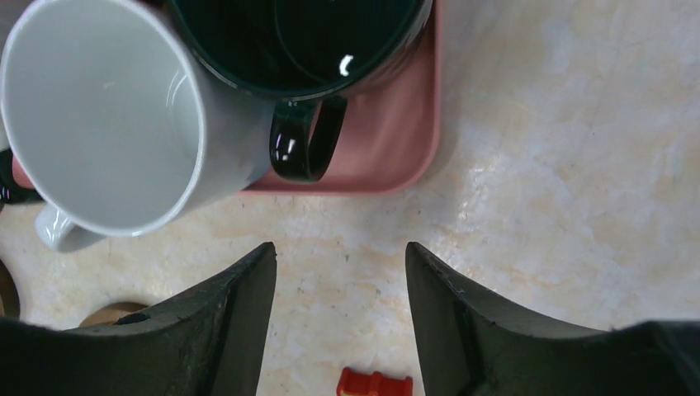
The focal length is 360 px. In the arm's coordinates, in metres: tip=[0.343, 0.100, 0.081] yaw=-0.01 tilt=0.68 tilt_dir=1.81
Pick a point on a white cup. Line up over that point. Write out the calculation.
White cup: at (137, 136)
Spot straight below the gripper: (364, 212)
Error right in the image ≈ -0.108 m
Error up in the image ≈ 0.045 m
Image right, in the arm's axes = (cos(yaw), sin(yaw)) = (cos(-0.01), sin(-0.01)) = (1.000, -0.010)
Image up, in the arm's axes = (-sin(yaw), cos(yaw)) = (0.010, 1.000)
Move = error right × image right + error up × image up = -0.108 × (1.000, -0.010) + 0.045 × (0.010, 1.000) = (-0.108, 0.046) m
New position = tip + move = (0.343, 0.100) + (-0.108, 0.046) = (0.235, 0.146) m
Distance to move = √((-0.108)² + 0.046²) = 0.117 m
Lined up before moving (within 0.02 m)? 0.117 ≥ 0.02, so no
